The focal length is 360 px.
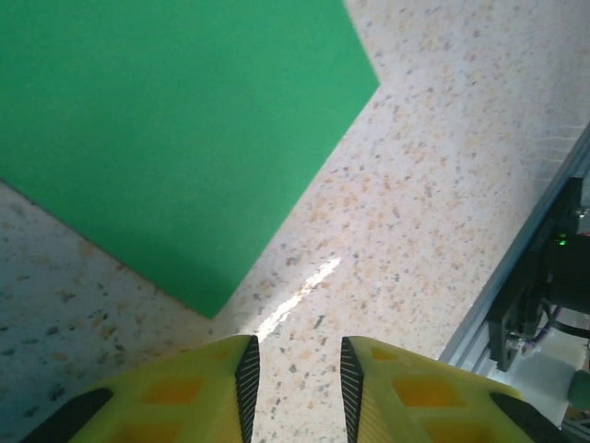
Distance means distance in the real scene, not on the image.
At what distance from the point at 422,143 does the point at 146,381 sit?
133 mm

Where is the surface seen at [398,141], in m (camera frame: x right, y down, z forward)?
(0.040, -0.031, 0.138)

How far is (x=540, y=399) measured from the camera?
1.545 ft

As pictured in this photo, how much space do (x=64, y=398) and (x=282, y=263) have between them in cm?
6.1

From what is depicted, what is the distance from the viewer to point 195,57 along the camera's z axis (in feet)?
0.260

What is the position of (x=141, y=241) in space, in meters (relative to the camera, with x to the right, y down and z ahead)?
(-0.034, 0.004, 0.079)

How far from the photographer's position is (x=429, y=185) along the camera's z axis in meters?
0.161

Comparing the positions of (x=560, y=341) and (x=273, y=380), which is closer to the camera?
(x=273, y=380)

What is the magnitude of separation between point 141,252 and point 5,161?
1.17 inches

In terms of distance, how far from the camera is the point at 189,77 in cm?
7.9

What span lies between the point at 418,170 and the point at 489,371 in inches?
8.55

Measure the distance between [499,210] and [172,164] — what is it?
0.714 feet

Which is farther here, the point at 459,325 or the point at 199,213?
the point at 459,325

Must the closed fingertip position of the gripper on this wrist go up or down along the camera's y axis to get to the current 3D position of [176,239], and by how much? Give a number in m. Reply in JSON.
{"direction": "up", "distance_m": 0.030}

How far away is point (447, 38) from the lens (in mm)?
148

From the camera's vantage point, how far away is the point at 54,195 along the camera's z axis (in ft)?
0.217

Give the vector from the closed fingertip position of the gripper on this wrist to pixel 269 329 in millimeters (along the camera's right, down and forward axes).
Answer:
(-9, -1, 17)

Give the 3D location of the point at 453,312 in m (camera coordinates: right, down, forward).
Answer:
(0.092, 0.053, 0.208)

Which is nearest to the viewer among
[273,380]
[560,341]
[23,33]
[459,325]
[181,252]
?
[23,33]

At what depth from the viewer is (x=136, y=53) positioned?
7.1 centimetres

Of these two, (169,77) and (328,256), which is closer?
(169,77)

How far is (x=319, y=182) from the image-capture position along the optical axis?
0.370ft

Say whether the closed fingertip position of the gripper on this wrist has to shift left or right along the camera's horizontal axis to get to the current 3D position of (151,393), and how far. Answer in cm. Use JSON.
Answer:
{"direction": "left", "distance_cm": 2.7}

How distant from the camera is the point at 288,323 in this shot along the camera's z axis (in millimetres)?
115

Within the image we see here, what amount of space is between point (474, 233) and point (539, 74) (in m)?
0.121

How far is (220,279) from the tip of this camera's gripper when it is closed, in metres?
0.028

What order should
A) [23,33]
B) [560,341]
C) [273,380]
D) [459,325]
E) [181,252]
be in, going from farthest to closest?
[560,341] → [459,325] → [273,380] → [181,252] → [23,33]
